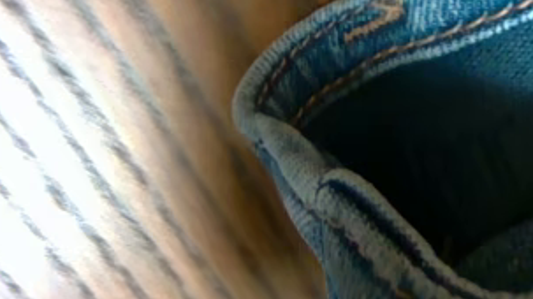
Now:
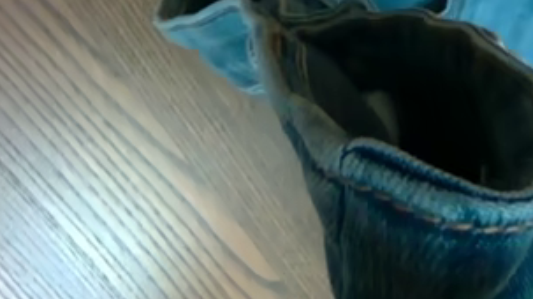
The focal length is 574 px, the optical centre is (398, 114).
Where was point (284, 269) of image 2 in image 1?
out of view
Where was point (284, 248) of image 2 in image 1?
out of view
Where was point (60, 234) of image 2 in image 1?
out of view
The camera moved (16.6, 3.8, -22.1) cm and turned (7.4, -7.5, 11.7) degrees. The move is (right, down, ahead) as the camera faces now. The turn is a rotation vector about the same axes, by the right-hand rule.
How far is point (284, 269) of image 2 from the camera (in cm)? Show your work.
Match in image 1: out of view, so can't triangulate
Depth by eye ≈ 34.8 cm
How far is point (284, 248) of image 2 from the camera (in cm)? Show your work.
Match in image 1: out of view, so can't triangulate
Depth by eye ≈ 34.5 cm
